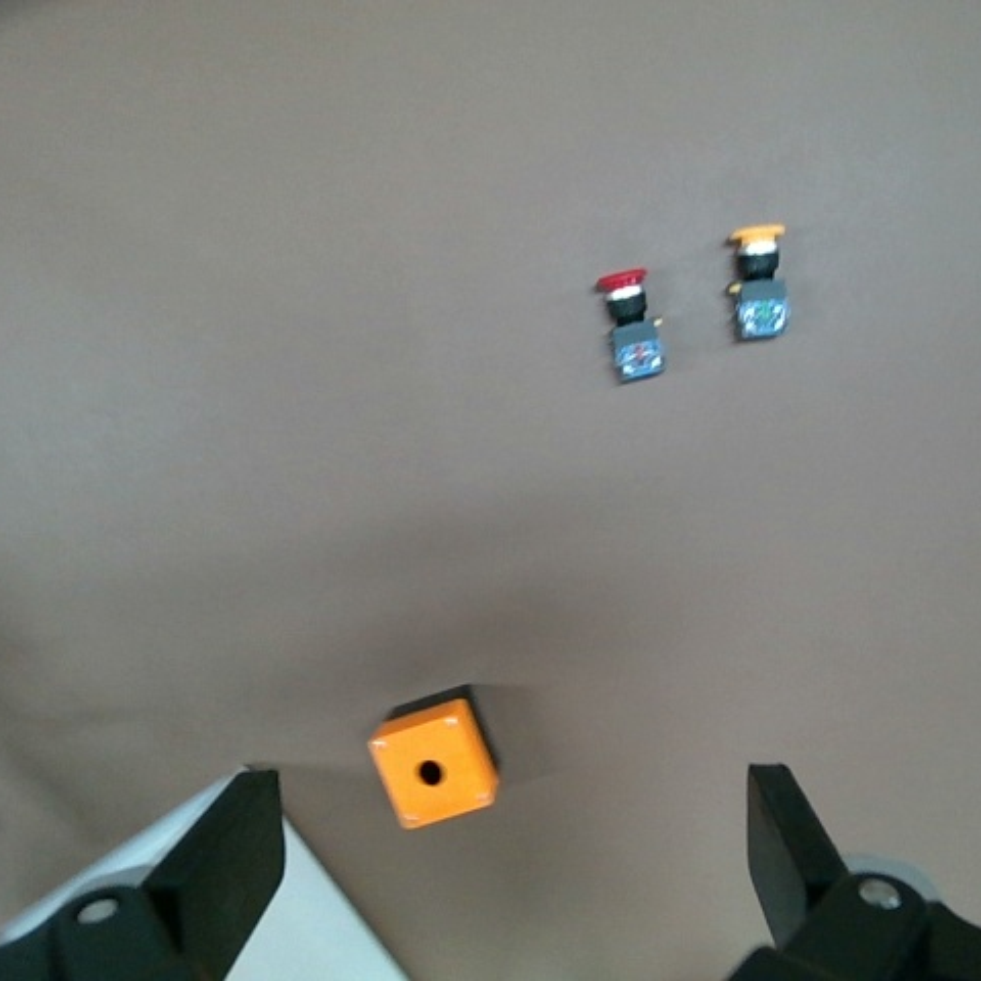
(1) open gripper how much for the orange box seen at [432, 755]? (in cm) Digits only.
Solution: 8.3
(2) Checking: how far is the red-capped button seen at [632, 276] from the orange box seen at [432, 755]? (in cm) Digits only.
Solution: 38.5
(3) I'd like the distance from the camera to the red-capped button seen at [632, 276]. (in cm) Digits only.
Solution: 56.8
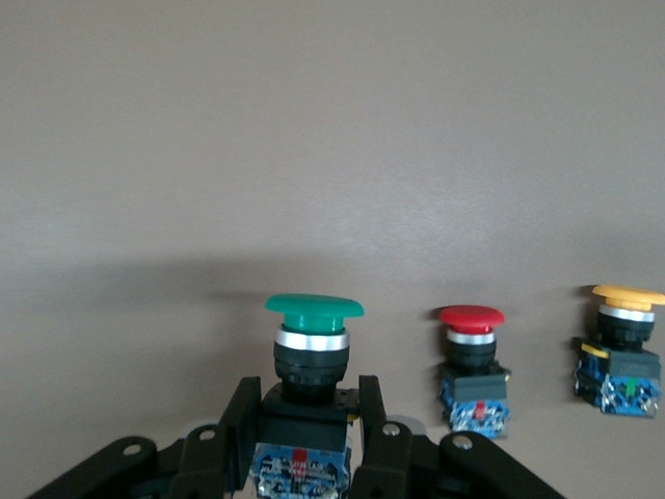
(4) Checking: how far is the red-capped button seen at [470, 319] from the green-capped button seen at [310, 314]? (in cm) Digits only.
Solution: 13.2
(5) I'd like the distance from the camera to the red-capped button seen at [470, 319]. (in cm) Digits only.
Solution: 23.7
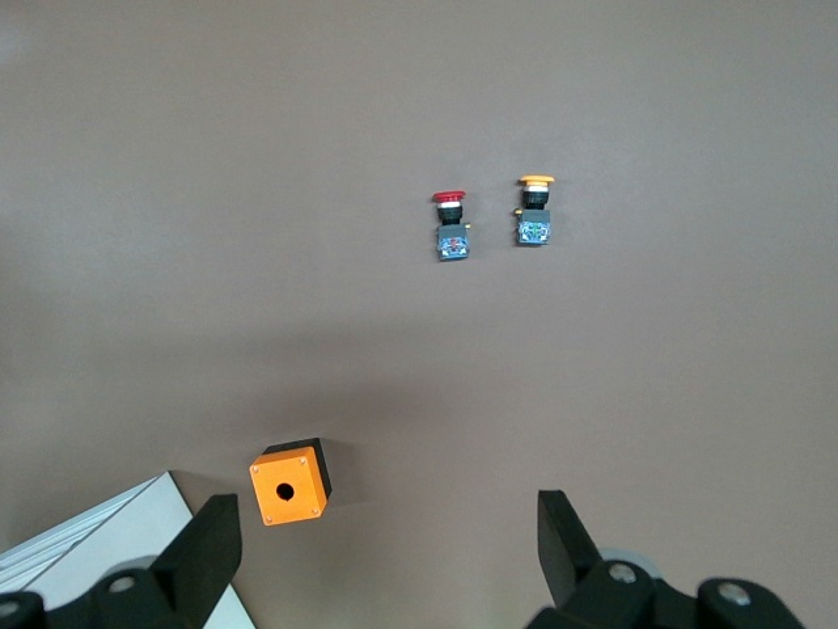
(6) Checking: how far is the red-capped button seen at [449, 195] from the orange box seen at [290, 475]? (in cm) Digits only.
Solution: 37.4
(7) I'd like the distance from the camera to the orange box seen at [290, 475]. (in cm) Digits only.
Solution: 59.4
